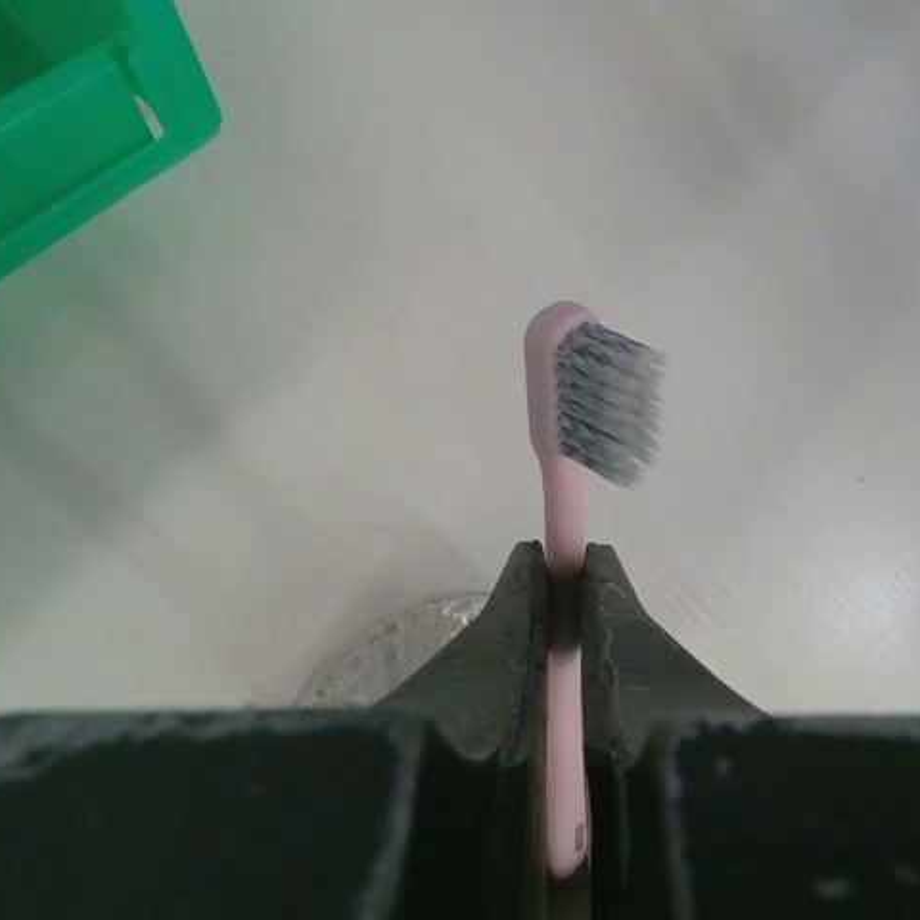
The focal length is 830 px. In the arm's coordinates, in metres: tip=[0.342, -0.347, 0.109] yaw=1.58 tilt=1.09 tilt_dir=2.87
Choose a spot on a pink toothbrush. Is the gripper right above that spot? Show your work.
Pink toothbrush: pixel (593, 368)
Going straight down, the gripper lands at: (410, 568)
Error right in the picture ≈ -0.020 m (measured in the arm's xy plane; from this camera angle, the point appears right of the landing spot)
Error up in the picture ≈ 0.024 m
Picture right, in the arm's axes = (cos(yaw), sin(yaw)) = (cos(1.58), sin(1.58)) = (-0.009, 1.000)
Picture up, in the arm's axes = (-sin(yaw), cos(yaw)) = (-1.000, -0.009)
Move = error right × picture right + error up × picture up = -0.020 × (-0.009, 1.000) + 0.024 × (-1.000, -0.009) = (-0.024, -0.020) m
Goal = tip + move = (0.342, -0.347) + (-0.024, -0.020) = (0.318, -0.367) m
Distance to move = √((-0.024)² + (-0.020)²) = 0.031 m
Lined up (within 0.02 m)? 0.031 ≥ 0.02, so no
